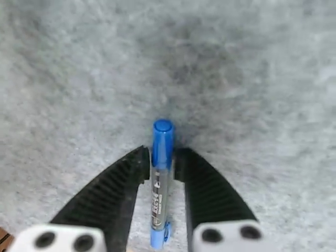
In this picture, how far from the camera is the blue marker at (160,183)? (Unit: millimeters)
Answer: It's 127 millimeters away.
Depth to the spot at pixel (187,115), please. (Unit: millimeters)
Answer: The depth is 100 millimeters.
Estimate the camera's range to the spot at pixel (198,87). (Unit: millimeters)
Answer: I'd estimate 90 millimeters.
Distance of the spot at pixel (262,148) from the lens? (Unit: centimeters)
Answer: I'd estimate 10.4 centimeters.
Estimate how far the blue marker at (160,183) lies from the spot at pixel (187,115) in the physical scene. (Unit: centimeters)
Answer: I'd say 4.6 centimeters.
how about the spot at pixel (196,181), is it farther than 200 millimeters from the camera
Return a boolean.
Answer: False
